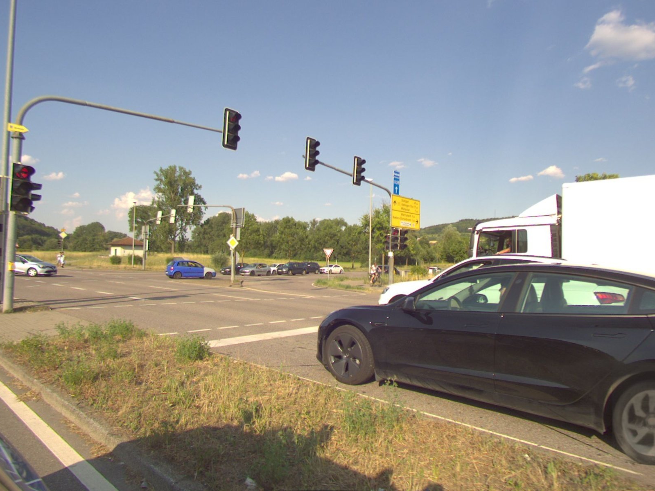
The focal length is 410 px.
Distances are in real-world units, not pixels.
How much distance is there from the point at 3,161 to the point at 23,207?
101 inches

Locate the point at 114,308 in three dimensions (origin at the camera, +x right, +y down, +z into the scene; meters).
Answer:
(-6.05, 1.74, 11.55)

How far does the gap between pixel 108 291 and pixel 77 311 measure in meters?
7.99

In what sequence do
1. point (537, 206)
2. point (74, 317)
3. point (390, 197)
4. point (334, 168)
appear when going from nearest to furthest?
1. point (74, 317)
2. point (537, 206)
3. point (334, 168)
4. point (390, 197)

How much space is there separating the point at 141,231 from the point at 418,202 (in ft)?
118

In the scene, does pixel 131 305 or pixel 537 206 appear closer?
pixel 537 206

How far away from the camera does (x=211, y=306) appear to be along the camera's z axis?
1314 cm

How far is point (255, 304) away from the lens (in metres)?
14.5

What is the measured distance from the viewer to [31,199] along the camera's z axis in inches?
391

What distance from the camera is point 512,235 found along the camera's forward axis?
12.1m

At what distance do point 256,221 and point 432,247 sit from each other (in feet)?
87.9

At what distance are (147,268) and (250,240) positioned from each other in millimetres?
15173

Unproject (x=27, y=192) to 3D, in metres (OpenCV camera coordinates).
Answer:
(-7.14, -1.22, 9.64)

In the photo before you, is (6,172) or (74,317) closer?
(74,317)

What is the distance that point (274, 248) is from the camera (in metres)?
69.8

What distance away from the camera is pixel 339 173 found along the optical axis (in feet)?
61.4

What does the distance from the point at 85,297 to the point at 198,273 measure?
17.1m

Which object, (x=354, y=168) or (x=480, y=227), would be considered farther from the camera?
(x=354, y=168)

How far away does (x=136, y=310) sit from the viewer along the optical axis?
11390mm

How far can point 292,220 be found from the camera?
7029 centimetres

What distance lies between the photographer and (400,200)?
72.8ft

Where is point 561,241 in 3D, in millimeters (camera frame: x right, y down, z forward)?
(5271, -92, 9236)

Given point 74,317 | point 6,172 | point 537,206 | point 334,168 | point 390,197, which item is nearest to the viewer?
point 74,317
